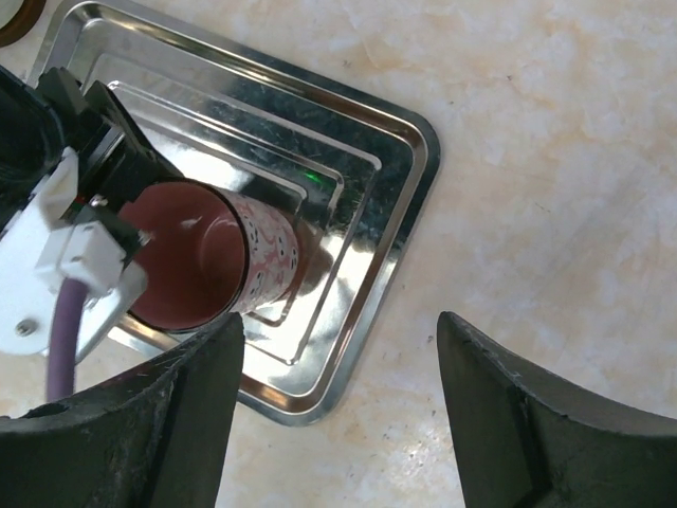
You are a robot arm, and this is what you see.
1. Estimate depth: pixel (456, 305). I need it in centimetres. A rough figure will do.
34 centimetres.
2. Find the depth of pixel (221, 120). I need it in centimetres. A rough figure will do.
The camera is 38 centimetres from pixel (221, 120).
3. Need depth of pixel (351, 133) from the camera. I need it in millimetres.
I'd say 358 millimetres.
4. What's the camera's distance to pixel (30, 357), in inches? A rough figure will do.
It's roughly 16 inches from the lens.
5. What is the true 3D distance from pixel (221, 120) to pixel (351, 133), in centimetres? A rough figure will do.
Approximately 11 centimetres.
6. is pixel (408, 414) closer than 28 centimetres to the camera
Nope
